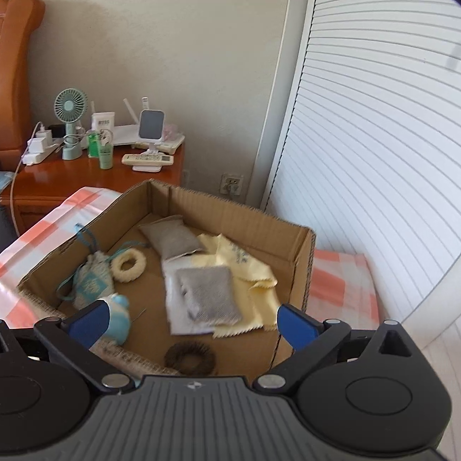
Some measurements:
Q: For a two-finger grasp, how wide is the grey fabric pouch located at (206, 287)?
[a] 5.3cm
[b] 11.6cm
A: a
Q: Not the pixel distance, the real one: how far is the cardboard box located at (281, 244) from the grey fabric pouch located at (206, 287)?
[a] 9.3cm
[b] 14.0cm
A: b
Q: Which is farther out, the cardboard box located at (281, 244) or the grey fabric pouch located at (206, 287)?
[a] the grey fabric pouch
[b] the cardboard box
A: b
